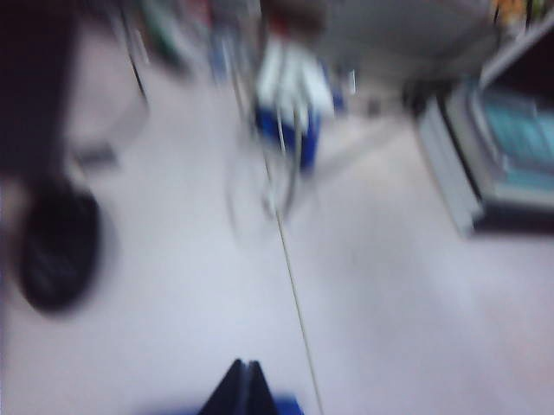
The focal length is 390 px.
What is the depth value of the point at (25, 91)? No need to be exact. The distance from the camera to the point at (25, 91) is 15 inches.
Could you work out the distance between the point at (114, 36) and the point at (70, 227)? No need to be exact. Taking depth into account, the point at (114, 36) and the point at (70, 227) are 10 inches apart.
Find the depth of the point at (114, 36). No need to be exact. Looking through the camera, the point at (114, 36) is about 19 inches away.
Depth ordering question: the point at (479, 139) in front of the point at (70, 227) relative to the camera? No.
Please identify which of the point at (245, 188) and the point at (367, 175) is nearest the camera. In the depth comparison of the point at (245, 188) and the point at (367, 175), the closer one is the point at (245, 188).
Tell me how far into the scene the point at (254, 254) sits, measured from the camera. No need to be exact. Relative to the camera, the point at (254, 254) sits at a depth of 17 inches.
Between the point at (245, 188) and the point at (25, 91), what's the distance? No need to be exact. The vector from the point at (245, 188) to the point at (25, 91) has a length of 10 inches.
